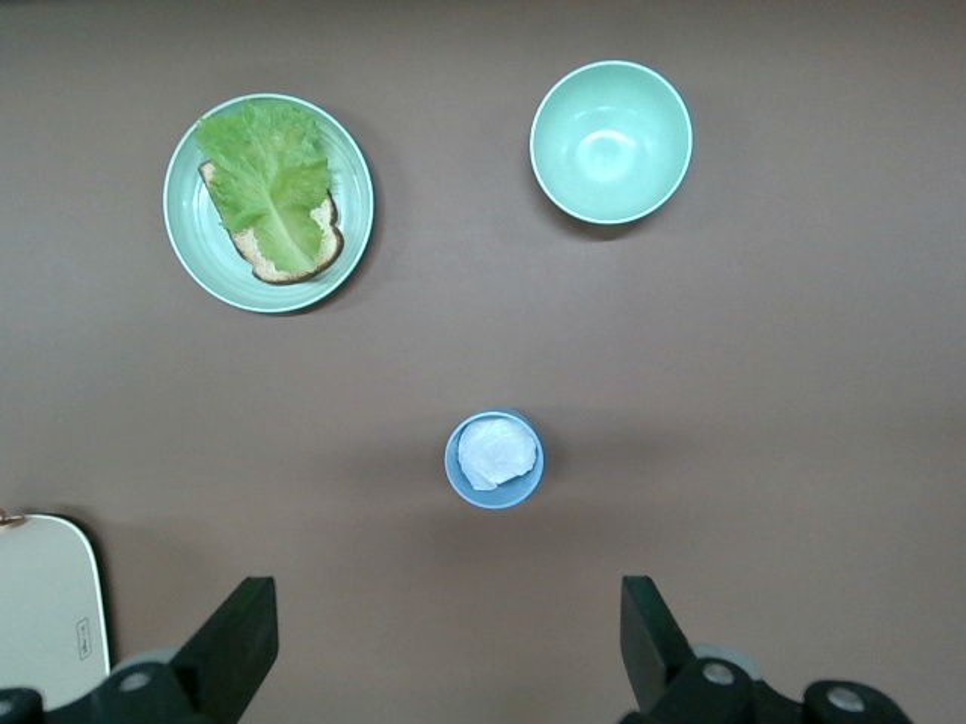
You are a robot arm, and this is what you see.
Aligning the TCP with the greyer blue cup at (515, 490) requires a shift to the right.
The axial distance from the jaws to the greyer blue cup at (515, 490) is 0.333 m.
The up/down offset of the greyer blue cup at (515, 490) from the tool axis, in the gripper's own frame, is 0.072 m down.
